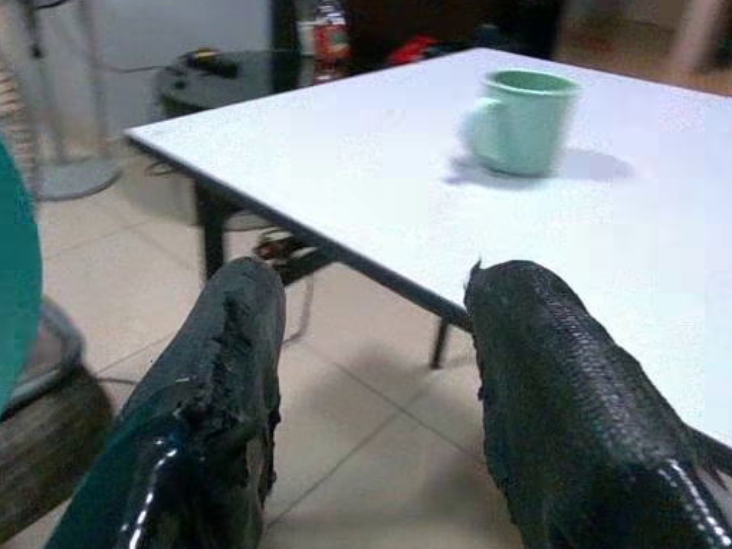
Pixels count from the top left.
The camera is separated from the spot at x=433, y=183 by 20 inches.
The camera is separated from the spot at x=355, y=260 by 16 inches.
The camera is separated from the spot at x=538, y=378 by 3 inches.
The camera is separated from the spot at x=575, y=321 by 3 inches.
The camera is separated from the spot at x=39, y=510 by 25 inches.
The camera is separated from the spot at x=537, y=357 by 3 inches.
